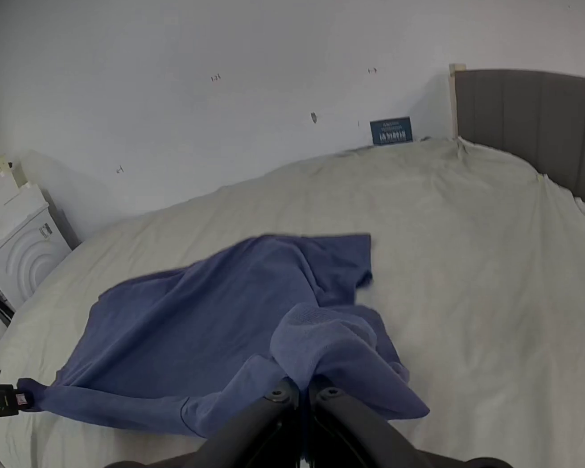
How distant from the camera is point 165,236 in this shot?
2.445 feet

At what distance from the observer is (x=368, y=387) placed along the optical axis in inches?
4.13

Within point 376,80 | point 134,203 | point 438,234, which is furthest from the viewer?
point 134,203

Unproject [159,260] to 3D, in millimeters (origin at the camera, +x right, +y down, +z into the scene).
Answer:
(-345, 59, 600)

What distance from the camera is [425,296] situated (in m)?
0.292

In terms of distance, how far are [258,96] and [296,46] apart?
0.837 ft

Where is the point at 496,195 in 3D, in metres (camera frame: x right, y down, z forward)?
(0.426, -0.096, 0.420)

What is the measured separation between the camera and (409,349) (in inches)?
9.45

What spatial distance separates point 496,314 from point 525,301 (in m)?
0.051

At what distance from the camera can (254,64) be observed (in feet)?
2.876

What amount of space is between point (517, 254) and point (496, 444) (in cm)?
27.9

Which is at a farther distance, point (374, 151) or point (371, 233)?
point (374, 151)

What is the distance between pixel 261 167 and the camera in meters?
1.094

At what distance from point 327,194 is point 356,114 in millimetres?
536

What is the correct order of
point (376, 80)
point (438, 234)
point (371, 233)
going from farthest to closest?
point (376, 80)
point (371, 233)
point (438, 234)

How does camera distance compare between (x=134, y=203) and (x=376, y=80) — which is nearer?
(x=376, y=80)

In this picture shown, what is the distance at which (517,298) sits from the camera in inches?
9.03

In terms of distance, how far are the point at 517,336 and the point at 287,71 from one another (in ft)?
3.495

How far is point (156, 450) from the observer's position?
0.194m

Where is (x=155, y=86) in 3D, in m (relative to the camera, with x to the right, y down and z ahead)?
(-0.603, -0.668, 0.908)

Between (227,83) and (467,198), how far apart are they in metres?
0.954

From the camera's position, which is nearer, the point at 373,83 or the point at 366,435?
the point at 366,435

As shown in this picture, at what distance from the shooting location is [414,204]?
19.06 inches
